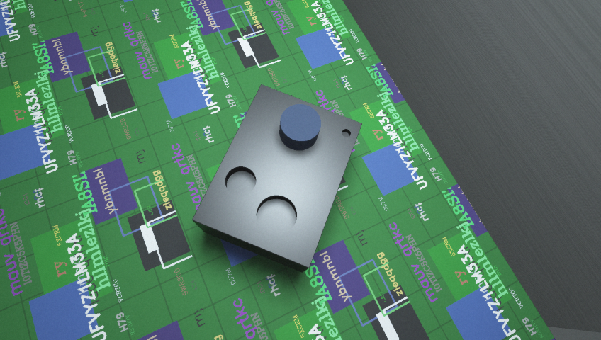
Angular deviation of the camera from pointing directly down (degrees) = 20
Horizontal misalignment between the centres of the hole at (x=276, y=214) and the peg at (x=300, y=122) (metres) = 0.099
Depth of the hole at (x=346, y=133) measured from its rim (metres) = 0.008
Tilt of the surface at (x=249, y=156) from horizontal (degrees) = 0
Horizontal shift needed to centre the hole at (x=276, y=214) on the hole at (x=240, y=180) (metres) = 0.054
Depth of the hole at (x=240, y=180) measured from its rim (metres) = 0.016
